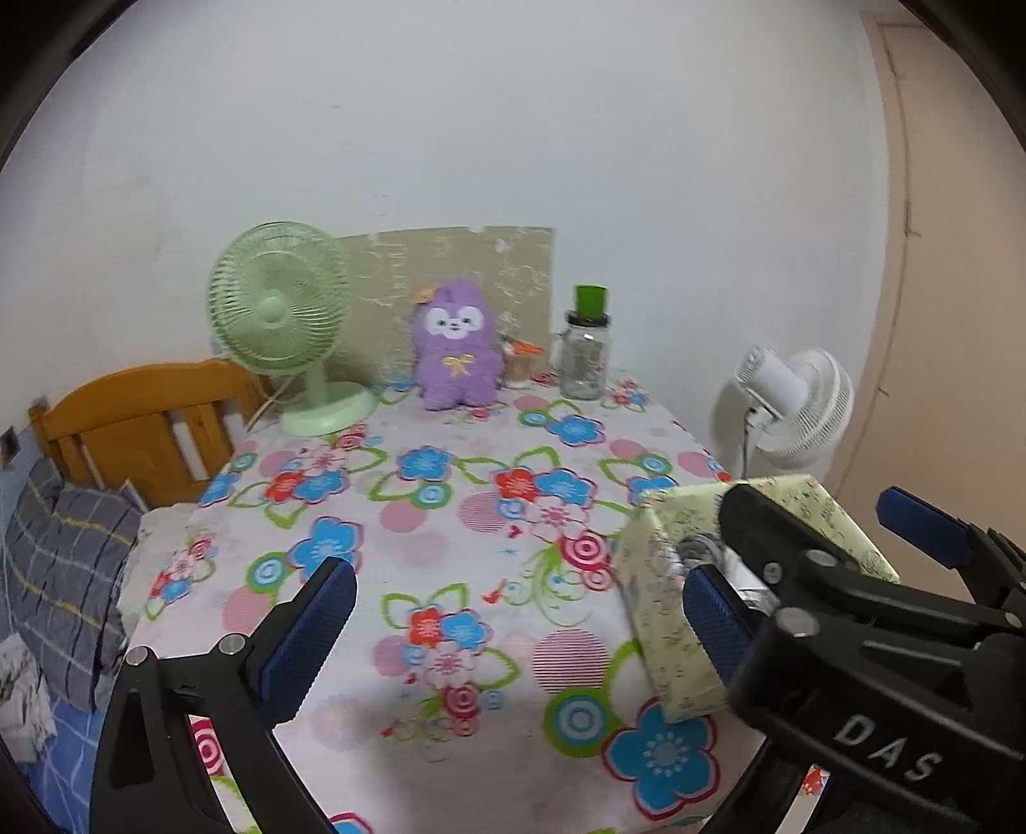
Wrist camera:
After rotating this photo by 360 degrees, is the green desk fan to the right or left of the green lid? left
Which way would you flick the green desk fan, left or right from the camera's view, to widen its gap to the green lid? left
If the gripper always grabs whichever remaining object is closest to the camera, would it grab the purple plush toy earlier than the green desk fan? no
If the green desk fan and the green lid were slid sideways until both sat on one line of sight from the camera, which would be hidden behind the other, the green lid or the green desk fan? the green lid
